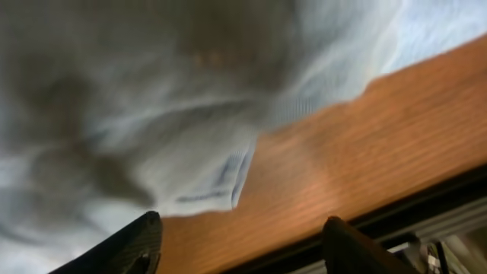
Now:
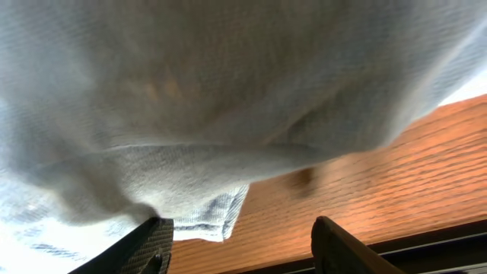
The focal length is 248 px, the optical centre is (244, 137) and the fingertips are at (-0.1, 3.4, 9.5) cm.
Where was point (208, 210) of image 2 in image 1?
[220, 175]
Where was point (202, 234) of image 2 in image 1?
[214, 203]
